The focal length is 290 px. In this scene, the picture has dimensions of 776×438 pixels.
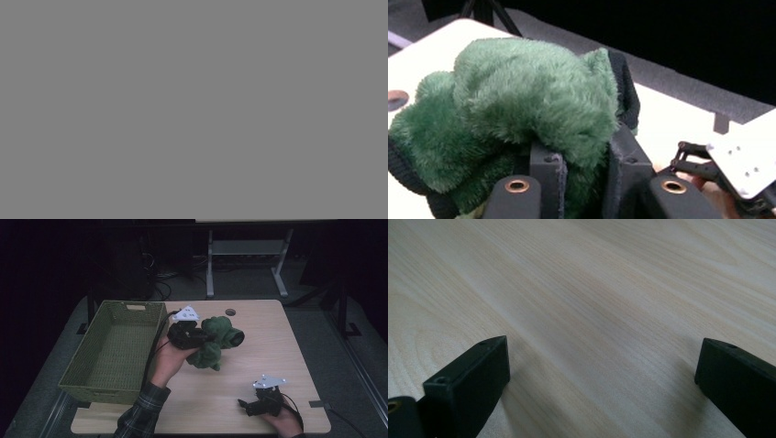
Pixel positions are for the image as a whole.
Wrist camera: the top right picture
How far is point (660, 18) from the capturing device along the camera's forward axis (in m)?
1.493

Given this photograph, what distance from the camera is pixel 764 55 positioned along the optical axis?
1.379 m

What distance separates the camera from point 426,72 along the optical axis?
443mm

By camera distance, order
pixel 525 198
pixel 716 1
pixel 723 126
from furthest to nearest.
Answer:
1. pixel 716 1
2. pixel 723 126
3. pixel 525 198

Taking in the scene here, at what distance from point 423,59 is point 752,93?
150.3cm

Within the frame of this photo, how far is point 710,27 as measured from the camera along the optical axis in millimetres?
1411

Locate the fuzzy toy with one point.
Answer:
[522, 96]

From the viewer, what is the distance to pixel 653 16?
1510mm

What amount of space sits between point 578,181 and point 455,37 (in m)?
0.514

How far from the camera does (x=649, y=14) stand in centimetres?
151.0

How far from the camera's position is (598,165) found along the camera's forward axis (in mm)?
90

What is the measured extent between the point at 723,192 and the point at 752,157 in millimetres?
136

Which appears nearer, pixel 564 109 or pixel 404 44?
pixel 564 109

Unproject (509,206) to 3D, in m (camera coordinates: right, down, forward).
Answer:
(-0.016, 0.021, 0.061)

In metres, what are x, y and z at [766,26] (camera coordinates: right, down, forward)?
(0.758, -0.344, 1.307)

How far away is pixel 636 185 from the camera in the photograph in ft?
0.260

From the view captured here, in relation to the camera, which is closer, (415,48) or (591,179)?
(591,179)
